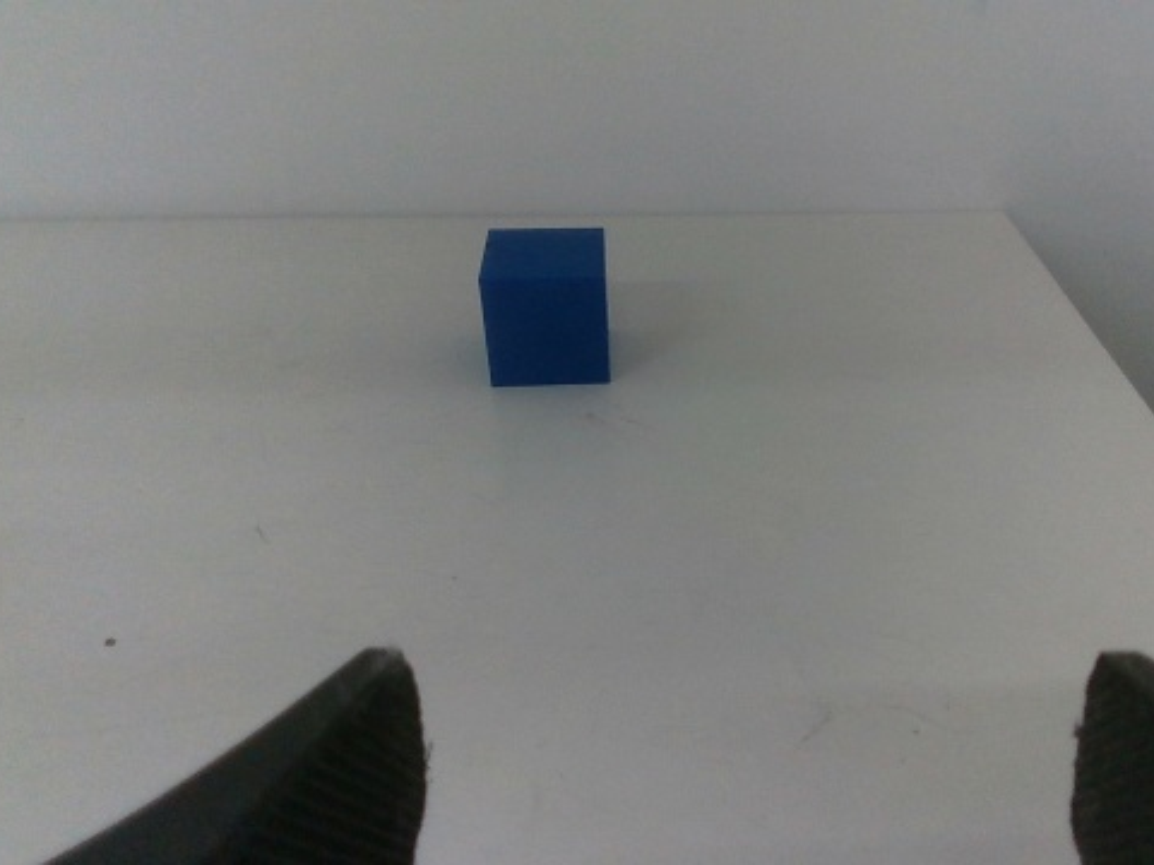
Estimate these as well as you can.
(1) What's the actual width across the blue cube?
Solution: 50 mm
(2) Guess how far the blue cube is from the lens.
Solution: 452 mm
